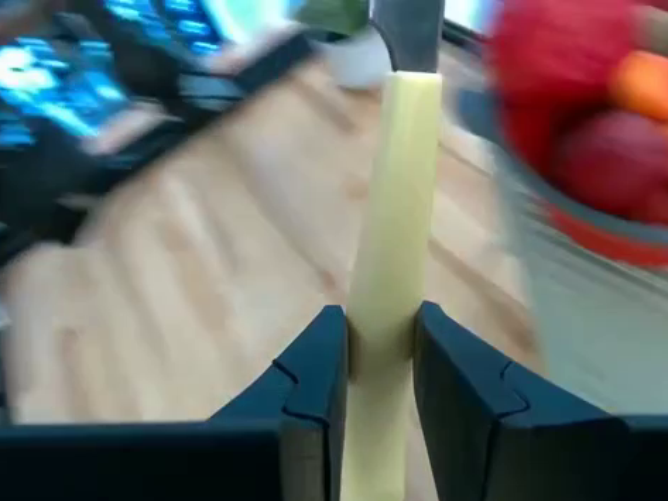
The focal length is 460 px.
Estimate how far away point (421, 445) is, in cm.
38.2
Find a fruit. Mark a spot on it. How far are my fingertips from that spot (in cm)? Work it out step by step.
Where the fingertips would meet: pixel (388, 329), depth ≈ 10.9 cm
Fruit: pixel (617, 153), depth ≈ 20.3 cm
Ahead = object depth − fingertip depth = 20.3 − 10.9 = 9.4 cm
Right of the fingertips ≈ 11.1 cm
Down from the fingertips ≈ -6.2 cm
Total distance = √(ahead² + right² + down²) = √(9.4² + 11.1² + (-6.2)²) = 15.8 cm
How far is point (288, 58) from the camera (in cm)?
73.6
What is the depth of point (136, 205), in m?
0.667
